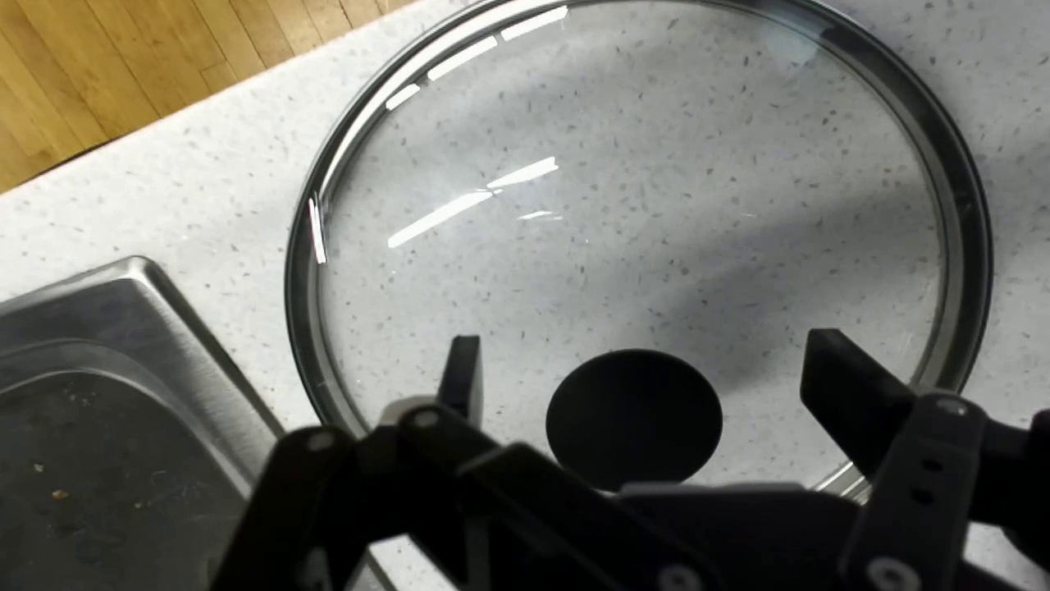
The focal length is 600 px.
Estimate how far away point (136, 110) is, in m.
1.13
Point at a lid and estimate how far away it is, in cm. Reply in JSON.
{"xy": [623, 180], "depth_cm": 22.9}
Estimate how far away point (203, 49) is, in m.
1.08
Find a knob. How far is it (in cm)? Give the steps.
Pixel: (634, 418)
Opposite edges: (545, 430), (720, 406)
Size in the image = sqrt((720 - 545)**2 + (430 - 406)**2) = 177 px
Actual size ~ 5.7 cm
Distance from the camera = focal length * actual size / size in the image = 600 * 5.7 / 177 = 19.3 cm
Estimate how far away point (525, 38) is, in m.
0.21
